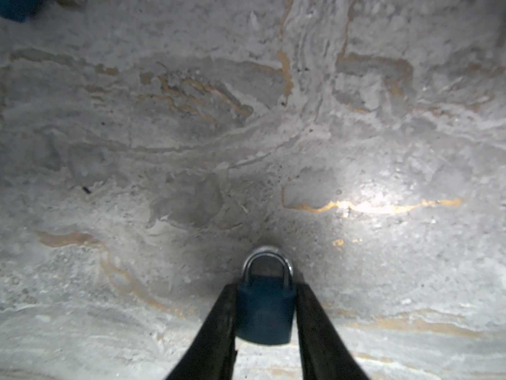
(1) Confirm or deny: the blue padlock at [265, 293] is wider than 0.045 m.
Solution: No.
(2) Let me check the distance from the steel shackle at [269, 251] to the blue padlock at [265, 293]. (in m)
Solution: 0.015 m.
(3) How far does the blue padlock at [265, 293] lie from the point of view of this shot in m?
Solution: 0.085 m.
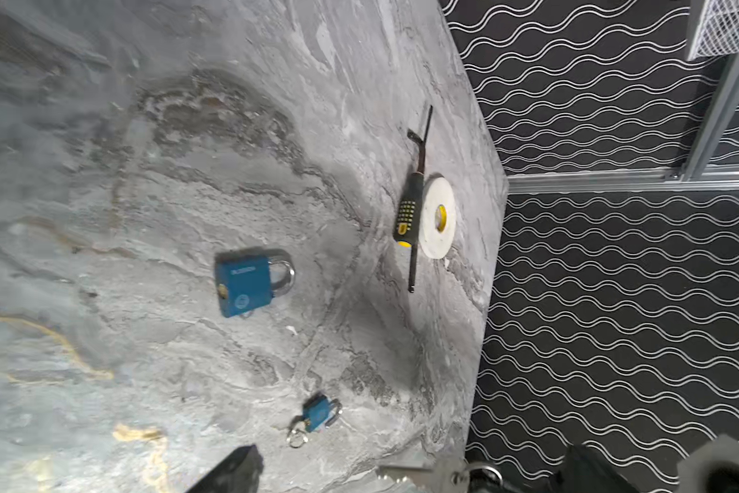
(4) Let me check the distance from the white disc at [438, 212] to the blue padlock at [246, 290]. (in m)
Solution: 0.340 m.
(5) How far does the black-and-yellow screwdriver lie from the point of view of this shot in m?
Solution: 0.413 m.
